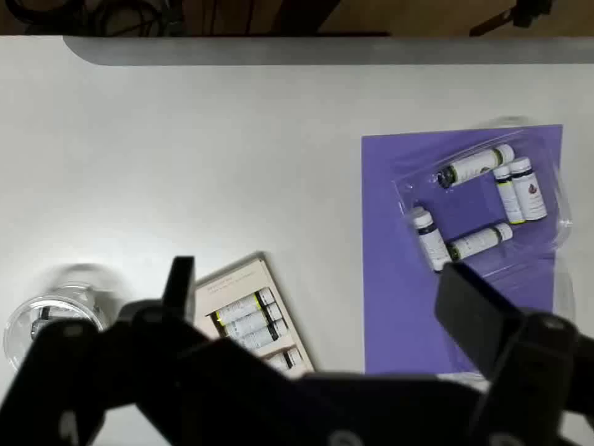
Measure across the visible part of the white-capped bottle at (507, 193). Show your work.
True size ≈ 7.9 cm
Endpoints: (499, 166), (516, 223)
Apparent size = √((516 − 499)² + (223 − 166)²) = 59 px
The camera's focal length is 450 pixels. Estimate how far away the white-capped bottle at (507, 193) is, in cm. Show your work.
Depth = focal length × true size ÷ apparent size = 450 × 7.9 ÷ 59 = 60.3 cm
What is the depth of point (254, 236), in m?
0.588
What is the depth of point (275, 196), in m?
0.581
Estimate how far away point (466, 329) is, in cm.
14.0
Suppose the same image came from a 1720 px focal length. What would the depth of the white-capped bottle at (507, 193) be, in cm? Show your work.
Depth = focal length × true size ÷ apparent size = 1720 × 7.9 ÷ 59 = 230.3 cm
